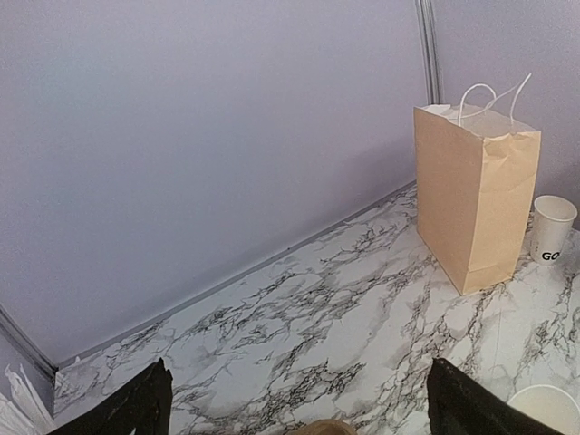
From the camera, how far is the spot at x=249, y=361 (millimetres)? 451 mm.
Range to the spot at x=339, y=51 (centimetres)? 59.7 cm.
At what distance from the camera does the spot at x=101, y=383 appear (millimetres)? 440 mm.
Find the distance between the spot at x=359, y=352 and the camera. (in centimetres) 42.1 cm.
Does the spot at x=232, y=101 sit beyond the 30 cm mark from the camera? Yes.
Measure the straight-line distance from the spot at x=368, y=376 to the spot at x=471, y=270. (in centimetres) 22.9 cm.
